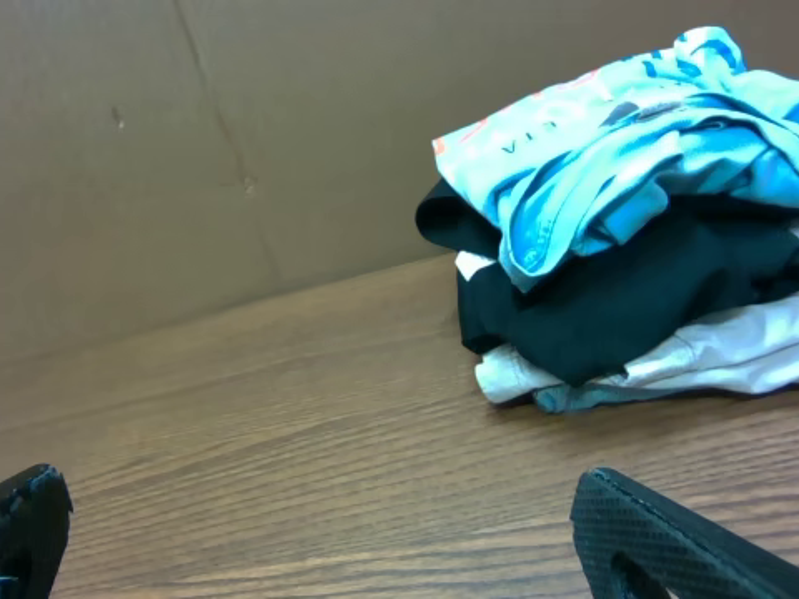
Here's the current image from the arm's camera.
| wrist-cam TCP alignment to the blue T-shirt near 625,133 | right 0.173 m, then up 0.029 m |
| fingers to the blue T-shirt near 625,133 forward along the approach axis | 0.248 m |
